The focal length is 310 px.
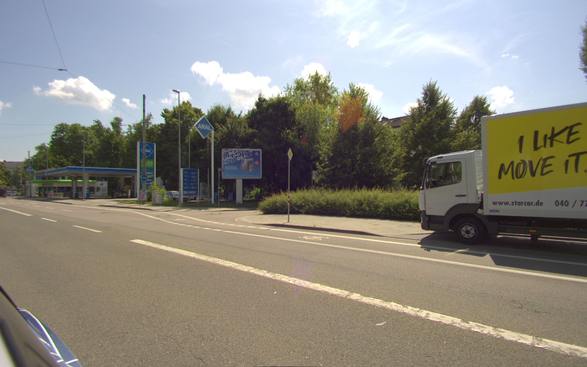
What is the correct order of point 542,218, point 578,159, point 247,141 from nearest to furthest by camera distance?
point 578,159 < point 542,218 < point 247,141

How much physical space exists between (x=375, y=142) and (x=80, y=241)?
18.2 m

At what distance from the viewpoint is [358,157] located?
68.7 feet

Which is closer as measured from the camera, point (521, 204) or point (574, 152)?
point (574, 152)

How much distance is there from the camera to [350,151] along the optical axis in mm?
20609

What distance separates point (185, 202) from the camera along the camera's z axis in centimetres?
3233

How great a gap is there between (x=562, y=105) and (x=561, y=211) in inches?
93.1

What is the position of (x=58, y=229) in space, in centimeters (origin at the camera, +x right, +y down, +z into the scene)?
(-883, 174, 1169)

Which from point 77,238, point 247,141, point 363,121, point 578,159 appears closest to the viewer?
point 578,159

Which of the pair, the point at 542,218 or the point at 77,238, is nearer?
the point at 542,218

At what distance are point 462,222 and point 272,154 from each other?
75.9 feet

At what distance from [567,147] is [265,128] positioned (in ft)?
88.4

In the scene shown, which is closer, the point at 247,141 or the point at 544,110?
the point at 544,110

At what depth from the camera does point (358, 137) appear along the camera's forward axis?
67.7ft

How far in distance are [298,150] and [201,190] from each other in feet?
42.1

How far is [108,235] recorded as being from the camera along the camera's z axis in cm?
966

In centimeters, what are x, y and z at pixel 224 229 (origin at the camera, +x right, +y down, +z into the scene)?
(-252, 179, 1191)

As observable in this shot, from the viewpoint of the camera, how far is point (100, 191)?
78.9m

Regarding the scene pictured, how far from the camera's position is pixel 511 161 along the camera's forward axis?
25.0 ft

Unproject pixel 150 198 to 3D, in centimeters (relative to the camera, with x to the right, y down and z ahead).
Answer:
(-1503, 173, 3309)

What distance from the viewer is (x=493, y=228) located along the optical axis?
26.3 ft

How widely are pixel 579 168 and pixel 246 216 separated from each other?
16174 mm

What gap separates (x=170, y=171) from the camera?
48234mm
